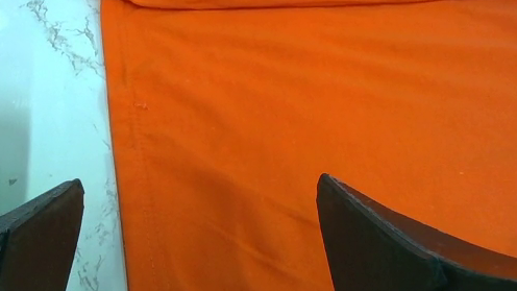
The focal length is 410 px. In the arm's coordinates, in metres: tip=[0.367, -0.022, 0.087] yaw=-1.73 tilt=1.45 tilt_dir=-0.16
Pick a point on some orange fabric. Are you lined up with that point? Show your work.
Orange fabric: at (357, 50)
Where the gripper would land, going straight down: (198, 250)
Error right in the image: about 0.108 m
Error up in the image: about 0.139 m
Image right, in the arm's axes = (cos(yaw), sin(yaw)) = (cos(-1.73), sin(-1.73)) = (-0.159, -0.987)
Image up, in the arm's axes = (-sin(yaw), cos(yaw)) = (0.987, -0.159)
Move = error right * image right + error up * image up = 0.108 * (-0.159, -0.987) + 0.139 * (0.987, -0.159) = (0.120, -0.129) m
Target = tip + move = (0.367, -0.022) + (0.120, -0.129) = (0.487, -0.151) m
Distance to move = sqrt(0.120^2 + (-0.129)^2) = 0.176 m
Lined up (within 0.02 m)? 0.176 >= 0.02, so no
